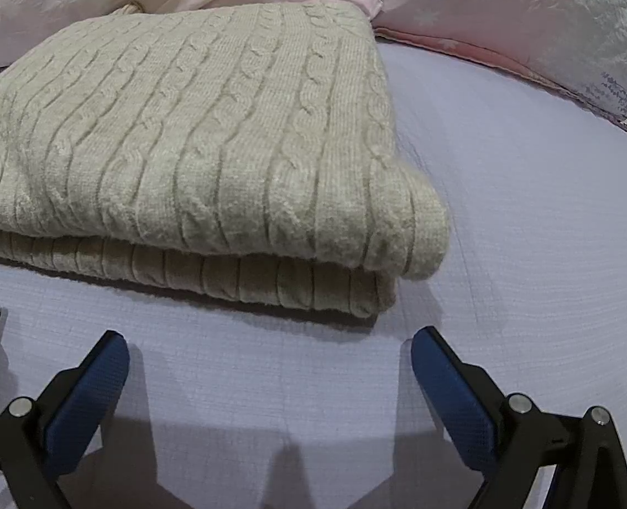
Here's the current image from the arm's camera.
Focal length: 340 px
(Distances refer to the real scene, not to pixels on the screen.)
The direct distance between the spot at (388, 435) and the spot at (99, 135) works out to 0.14 metres.
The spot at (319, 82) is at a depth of 0.11 metres.
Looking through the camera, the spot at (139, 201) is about 0.09 metres away.
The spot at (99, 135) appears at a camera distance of 0.09 metres.
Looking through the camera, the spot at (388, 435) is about 0.10 metres away.
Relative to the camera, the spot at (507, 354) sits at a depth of 0.11 metres.
